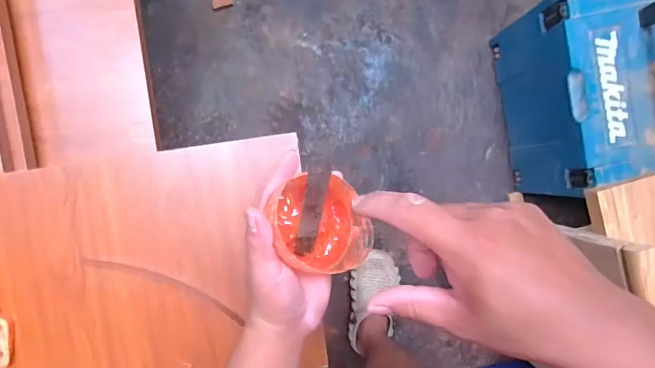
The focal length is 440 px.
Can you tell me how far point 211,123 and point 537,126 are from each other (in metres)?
0.793

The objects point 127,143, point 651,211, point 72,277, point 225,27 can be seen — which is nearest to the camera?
point 72,277

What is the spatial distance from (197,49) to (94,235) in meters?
0.744

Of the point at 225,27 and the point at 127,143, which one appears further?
the point at 225,27

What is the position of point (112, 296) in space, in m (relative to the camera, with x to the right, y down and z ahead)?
(-0.268, 0.140, 0.530)

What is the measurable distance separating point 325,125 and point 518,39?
49.2cm

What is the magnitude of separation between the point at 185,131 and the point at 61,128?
0.553m

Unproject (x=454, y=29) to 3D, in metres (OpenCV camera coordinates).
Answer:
(0.332, -0.402, 1.184)

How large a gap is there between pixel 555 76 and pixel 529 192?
318 millimetres

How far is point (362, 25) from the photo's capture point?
1.150 metres

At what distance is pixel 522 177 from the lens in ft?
3.753

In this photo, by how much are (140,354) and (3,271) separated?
0.196 meters

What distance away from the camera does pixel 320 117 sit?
3.825ft

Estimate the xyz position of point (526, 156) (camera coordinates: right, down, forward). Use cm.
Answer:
(49.2, -6.6, 111.2)

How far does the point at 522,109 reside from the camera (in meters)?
1.090

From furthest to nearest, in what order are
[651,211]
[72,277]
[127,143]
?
[651,211]
[127,143]
[72,277]

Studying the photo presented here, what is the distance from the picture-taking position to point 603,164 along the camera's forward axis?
856 millimetres

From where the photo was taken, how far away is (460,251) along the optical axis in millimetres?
230

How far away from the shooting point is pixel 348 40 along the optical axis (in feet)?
3.756

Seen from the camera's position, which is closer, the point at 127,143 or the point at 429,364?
the point at 127,143

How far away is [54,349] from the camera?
527 mm

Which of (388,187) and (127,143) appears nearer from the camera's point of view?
(127,143)

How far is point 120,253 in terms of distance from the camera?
0.529 metres
